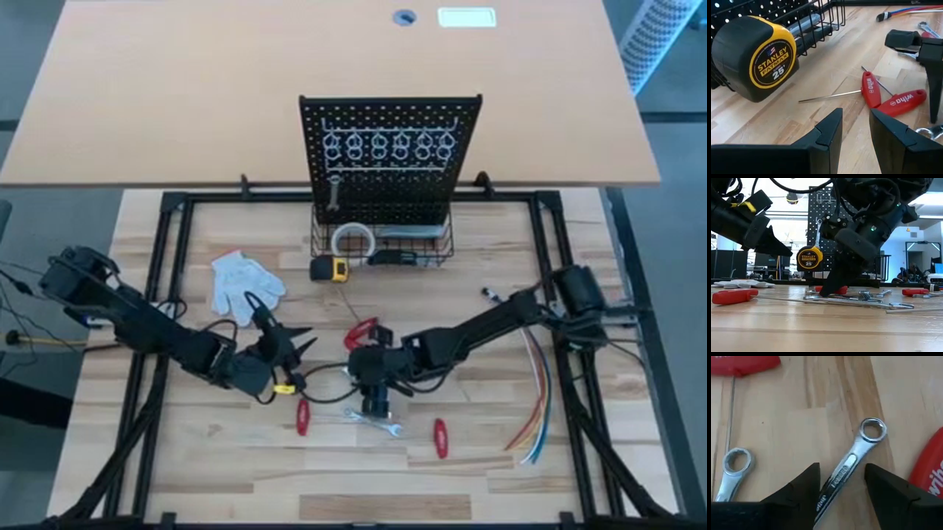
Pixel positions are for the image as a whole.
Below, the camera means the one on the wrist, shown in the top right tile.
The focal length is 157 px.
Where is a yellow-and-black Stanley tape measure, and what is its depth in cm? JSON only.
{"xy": [755, 57], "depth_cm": 15.1}
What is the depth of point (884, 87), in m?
0.25
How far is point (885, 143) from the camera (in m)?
0.08
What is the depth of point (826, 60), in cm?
33.9
